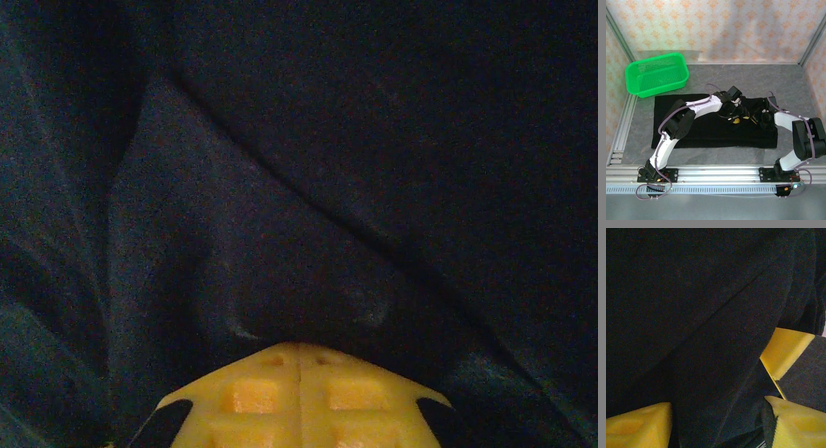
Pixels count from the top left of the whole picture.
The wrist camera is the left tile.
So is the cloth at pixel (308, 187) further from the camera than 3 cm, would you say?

Yes

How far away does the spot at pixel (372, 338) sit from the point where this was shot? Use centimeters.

The camera sees the spot at pixel (372, 338) at a depth of 8.1 cm.

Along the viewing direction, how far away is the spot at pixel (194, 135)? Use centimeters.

Looking through the camera, the spot at pixel (194, 135) is about 8.9 cm away.

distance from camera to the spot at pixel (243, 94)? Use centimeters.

The depth of the spot at pixel (243, 94) is 7.9 cm.

